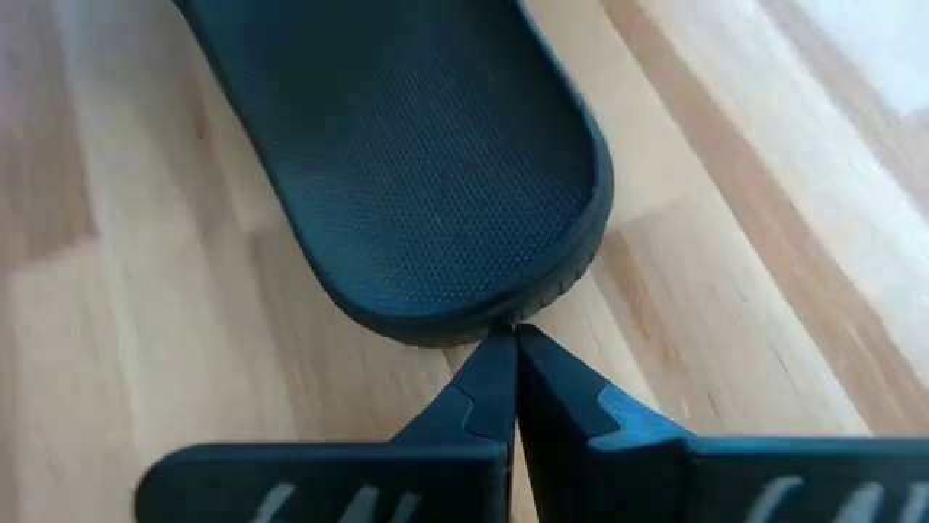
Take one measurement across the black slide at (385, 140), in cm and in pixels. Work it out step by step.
Actual size: about 8.8 cm
Endpoints: (278, 195), (552, 56)
Size in pixels = sqrt((552 - 278)^2 + (195 - 56)^2) = 307 px
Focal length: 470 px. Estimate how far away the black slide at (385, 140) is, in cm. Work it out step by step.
Distance from the camera = focal length * actual size / size in pixels = 470 * 8.8 / 307 = 13.5 cm
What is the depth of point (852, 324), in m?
0.123
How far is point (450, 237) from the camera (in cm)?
12.1
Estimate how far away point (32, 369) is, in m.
0.137
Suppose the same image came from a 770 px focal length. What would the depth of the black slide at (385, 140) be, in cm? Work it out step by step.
Distance from the camera = focal length * actual size / size in pixels = 770 * 8.8 / 307 = 22.1 cm
